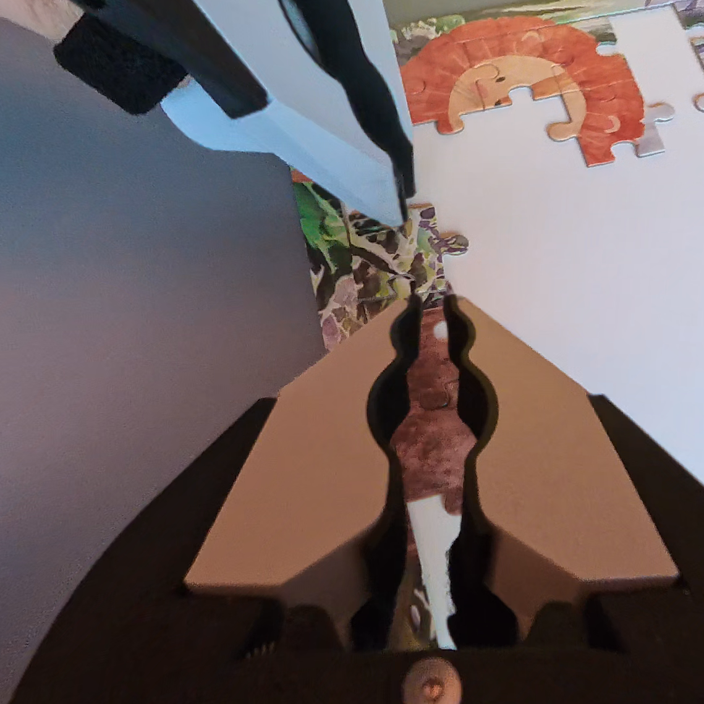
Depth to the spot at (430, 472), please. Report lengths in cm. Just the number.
15.8
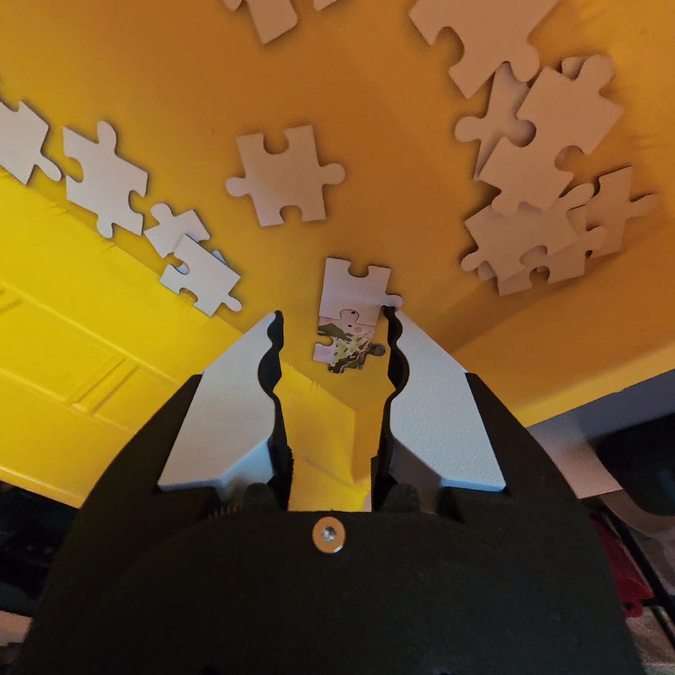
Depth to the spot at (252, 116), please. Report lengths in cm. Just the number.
10.8
